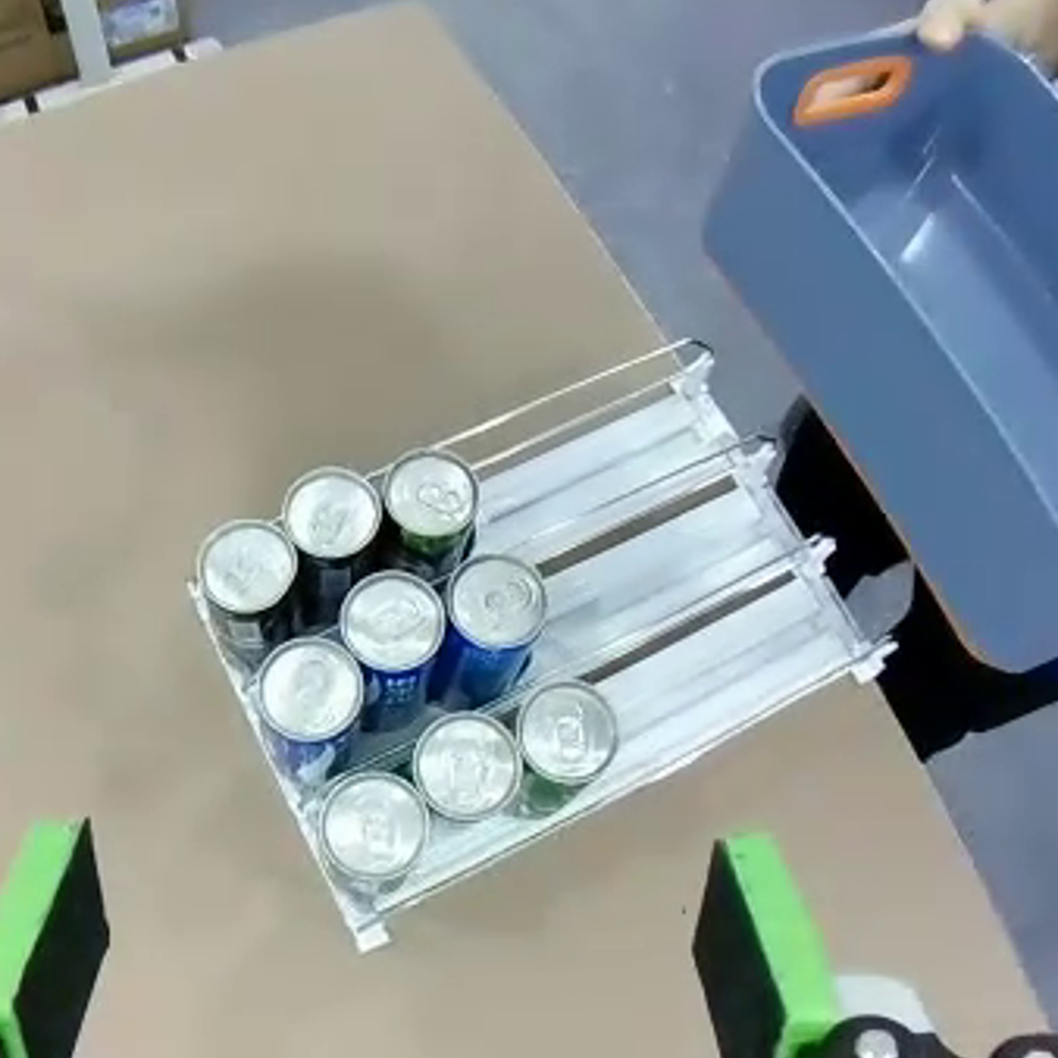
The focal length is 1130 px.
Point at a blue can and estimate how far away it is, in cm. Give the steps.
Pixel: (493, 593)
Edges: (449, 627), (535, 640)
Size in the image = √((535 - 449)² + (640 - 627)²) = 87 px
True size ≈ 4.3 cm
Depth = focal length · true size / size in the image = 1130 · 4.3 / 87 = 55.9 cm
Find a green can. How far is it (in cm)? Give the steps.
Pixel: (568, 734)
Edges: (565, 683), (570, 798)
Size in the image = √((570 - 565)² + (798 - 683)²) = 115 px
True size ≈ 5.7 cm
Depth = focal length · true size / size in the image = 1130 · 5.7 / 115 = 56.0 cm
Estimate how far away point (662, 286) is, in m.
1.868
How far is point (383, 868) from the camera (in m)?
0.503
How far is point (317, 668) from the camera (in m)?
0.538
